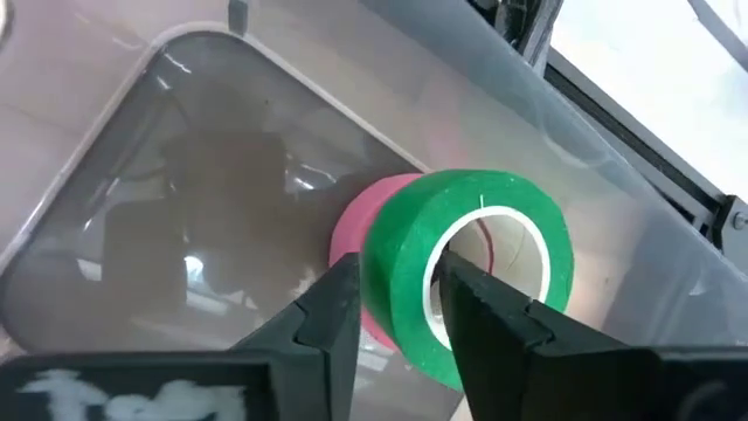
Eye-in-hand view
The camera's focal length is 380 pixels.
Only counting the approach direction, the pink tape at pixel (348, 234) is forward of the fingertip plane by 2.9 cm.
Only counting the approach direction, the green tape at pixel (514, 205) is forward of the fingertip plane by 0.5 cm.
Judging by the wrist camera, the tool tip reaches alignment with the green tape at pixel (514, 205) by moving up.
The lateral shift required before the jaws line up with the pink tape at pixel (348, 234) is 1.9 cm left.
Relative to the jaws, the side-to-side position of the green tape at pixel (514, 205) is 3.0 cm right.
